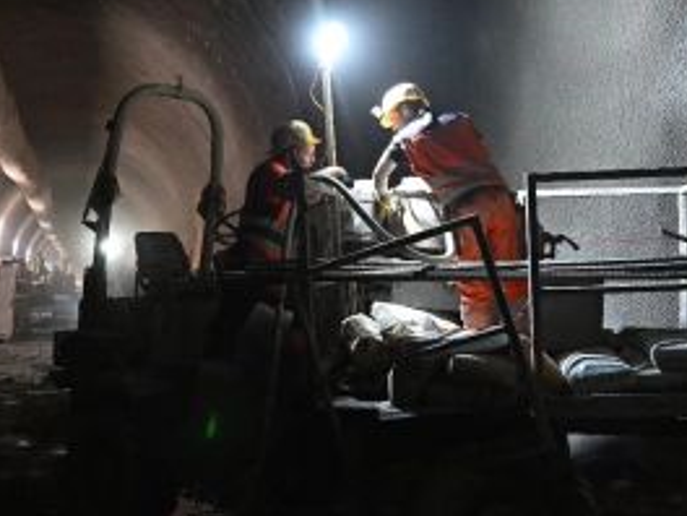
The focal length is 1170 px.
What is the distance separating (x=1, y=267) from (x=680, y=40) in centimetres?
1886

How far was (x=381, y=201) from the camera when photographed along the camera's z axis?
19.5 feet

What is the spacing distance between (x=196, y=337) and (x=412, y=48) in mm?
4359

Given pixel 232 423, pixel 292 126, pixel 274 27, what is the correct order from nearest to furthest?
pixel 232 423 → pixel 292 126 → pixel 274 27

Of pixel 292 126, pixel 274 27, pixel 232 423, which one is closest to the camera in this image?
pixel 232 423

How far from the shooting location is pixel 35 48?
660 inches

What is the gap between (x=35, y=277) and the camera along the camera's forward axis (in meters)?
31.3

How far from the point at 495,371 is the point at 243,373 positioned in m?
1.16

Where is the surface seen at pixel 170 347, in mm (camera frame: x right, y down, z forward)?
(-798, 408, 5307)

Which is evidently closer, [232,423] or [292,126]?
[232,423]

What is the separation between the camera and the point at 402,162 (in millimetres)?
6405

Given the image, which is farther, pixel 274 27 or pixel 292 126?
pixel 274 27

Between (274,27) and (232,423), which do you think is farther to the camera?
(274,27)

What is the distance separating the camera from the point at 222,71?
47.3 feet

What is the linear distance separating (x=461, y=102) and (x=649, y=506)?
3.67 meters

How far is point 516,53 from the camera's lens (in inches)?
309

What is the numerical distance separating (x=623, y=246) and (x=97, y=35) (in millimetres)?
10907

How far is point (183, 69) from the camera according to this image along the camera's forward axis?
16037mm

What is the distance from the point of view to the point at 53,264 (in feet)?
139

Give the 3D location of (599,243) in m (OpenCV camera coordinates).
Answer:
(1.56, -0.09, 7.29)

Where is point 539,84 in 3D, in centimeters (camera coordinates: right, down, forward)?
(127, -113, 768)

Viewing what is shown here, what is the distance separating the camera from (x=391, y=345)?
4376mm

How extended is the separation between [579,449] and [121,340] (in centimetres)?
237
